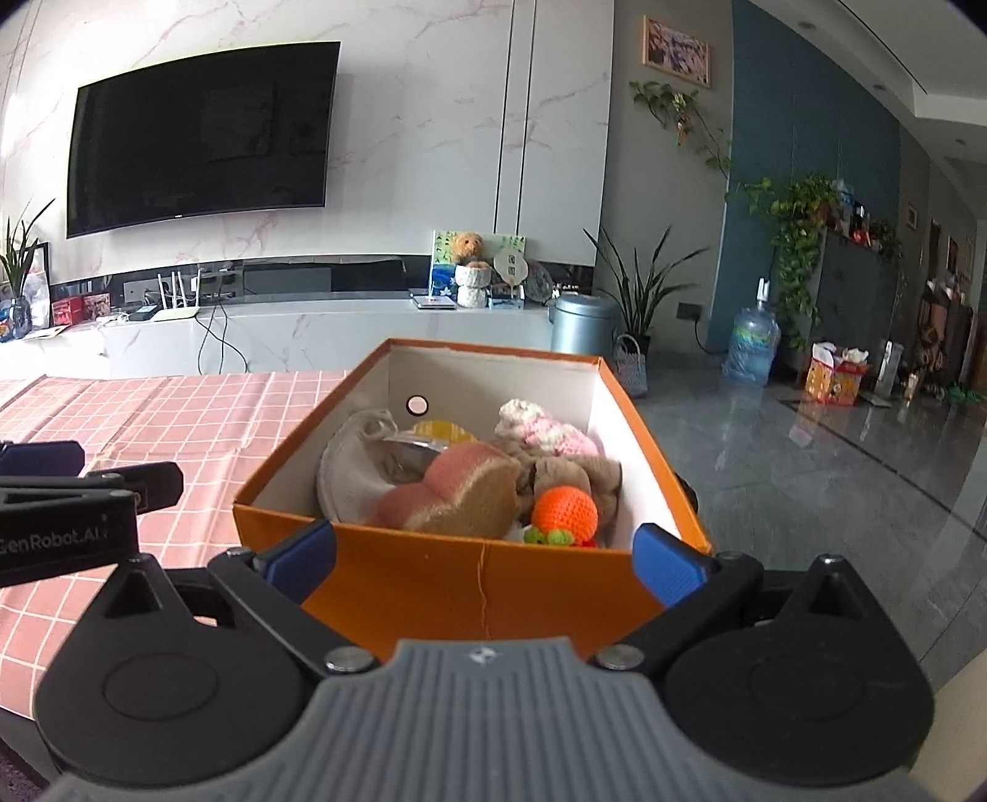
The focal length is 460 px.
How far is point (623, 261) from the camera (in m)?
2.038
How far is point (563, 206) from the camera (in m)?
1.863
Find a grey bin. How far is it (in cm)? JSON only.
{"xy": [583, 324], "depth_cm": 159.9}
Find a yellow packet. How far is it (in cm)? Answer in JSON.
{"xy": [441, 430], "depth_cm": 37.4}
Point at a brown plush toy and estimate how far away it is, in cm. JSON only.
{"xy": [571, 475], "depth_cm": 31.6}
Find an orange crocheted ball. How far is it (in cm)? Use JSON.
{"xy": [565, 511], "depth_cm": 27.8}
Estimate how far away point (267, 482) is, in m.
0.212
